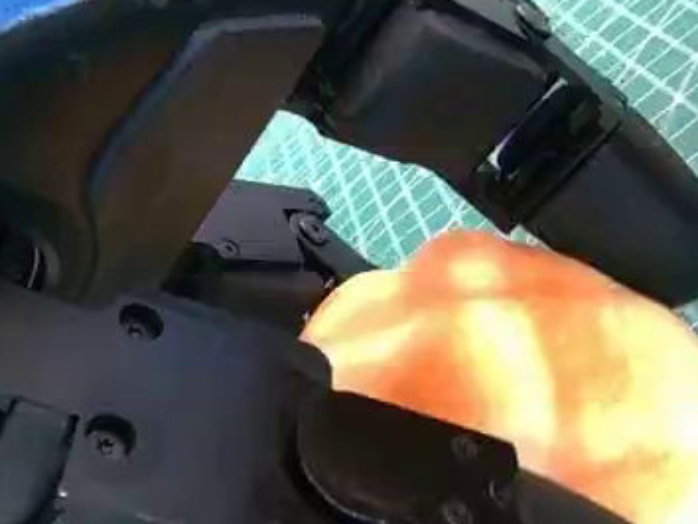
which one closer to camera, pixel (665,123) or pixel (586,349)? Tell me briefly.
Of pixel (665,123) and pixel (586,349), the shallower in depth is pixel (586,349).
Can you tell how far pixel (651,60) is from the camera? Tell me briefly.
Measured from the camera, pixel (651,60) is 197 mm away.
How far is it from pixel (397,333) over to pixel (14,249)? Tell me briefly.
As the crow flies, pixel (397,333) to pixel (14,249) is 57 mm.
